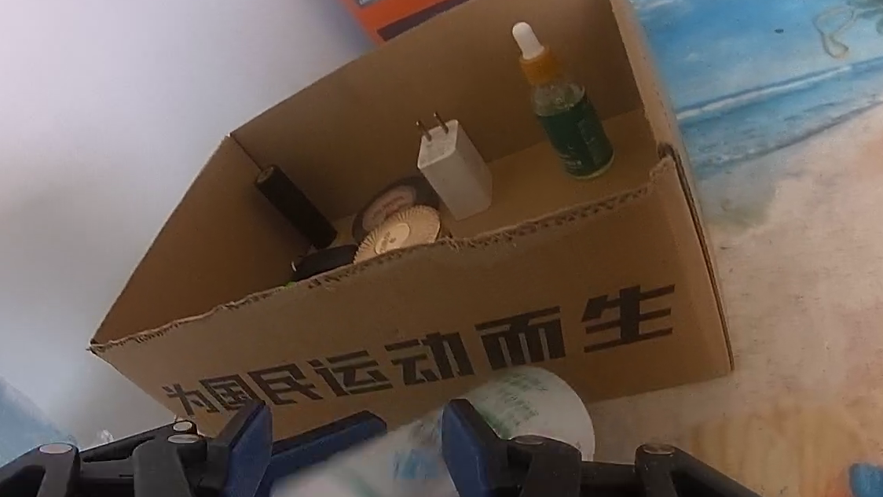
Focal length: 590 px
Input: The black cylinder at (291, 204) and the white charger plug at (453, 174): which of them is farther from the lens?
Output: black cylinder
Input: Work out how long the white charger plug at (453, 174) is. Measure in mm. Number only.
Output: 66
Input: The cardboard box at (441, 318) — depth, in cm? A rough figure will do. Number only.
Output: 20
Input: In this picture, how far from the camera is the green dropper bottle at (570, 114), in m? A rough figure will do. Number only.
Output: 0.29
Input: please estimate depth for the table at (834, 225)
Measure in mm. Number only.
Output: 194
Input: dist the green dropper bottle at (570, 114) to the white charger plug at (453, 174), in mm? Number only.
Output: 83
